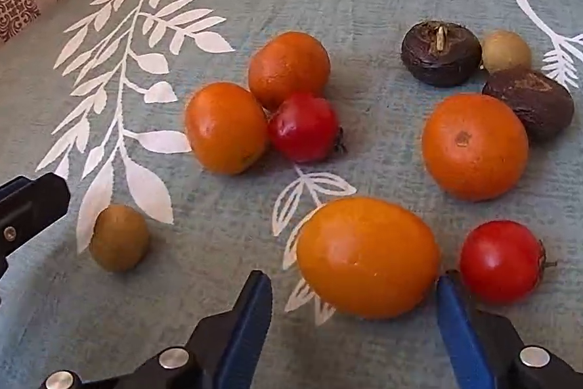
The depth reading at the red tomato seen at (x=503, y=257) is 5 in.
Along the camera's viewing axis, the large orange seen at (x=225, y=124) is 6 in out.
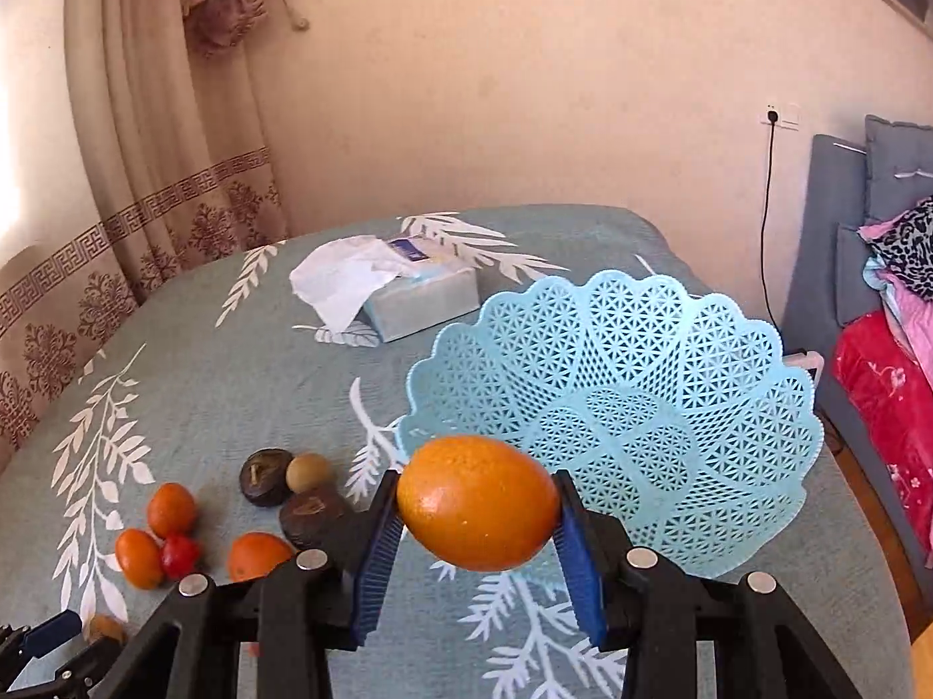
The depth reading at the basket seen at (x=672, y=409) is 9 in.
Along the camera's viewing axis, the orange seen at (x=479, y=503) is 4 in out.
